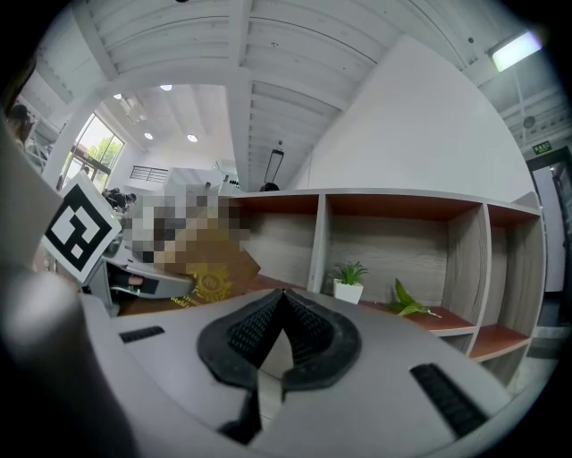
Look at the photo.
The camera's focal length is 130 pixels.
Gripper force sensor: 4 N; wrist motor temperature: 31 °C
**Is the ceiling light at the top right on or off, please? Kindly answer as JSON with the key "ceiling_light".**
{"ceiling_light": "on"}

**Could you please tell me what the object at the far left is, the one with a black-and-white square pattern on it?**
A square fiducial marker

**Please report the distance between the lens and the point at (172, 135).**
The range from the camera to the point at (172, 135) is 3.20 m.

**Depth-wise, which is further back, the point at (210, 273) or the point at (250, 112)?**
Between the point at (250, 112) and the point at (210, 273), the one that lies farther from the camera is the point at (250, 112).

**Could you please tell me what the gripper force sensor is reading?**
The gripper force sensor is reading 4 N.

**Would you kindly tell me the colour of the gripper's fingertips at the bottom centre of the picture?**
The gripper's fingertips are black.

